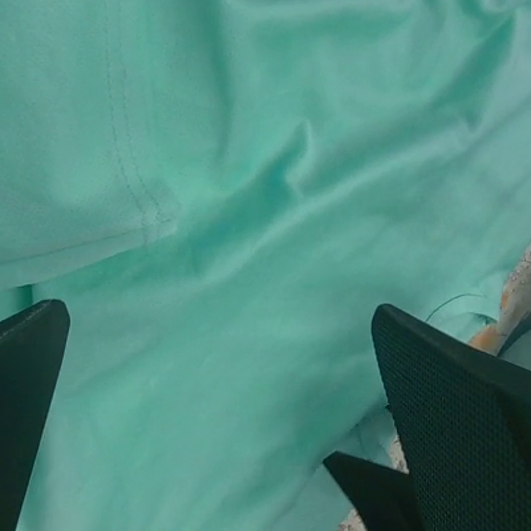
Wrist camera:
Which way should the end effector shift to line up with the fabric near (356, 159), left or right?
Answer: Right, no doubt.
Depth reading at the fabric near (356, 159)?
Answer: Depth: 11 inches.
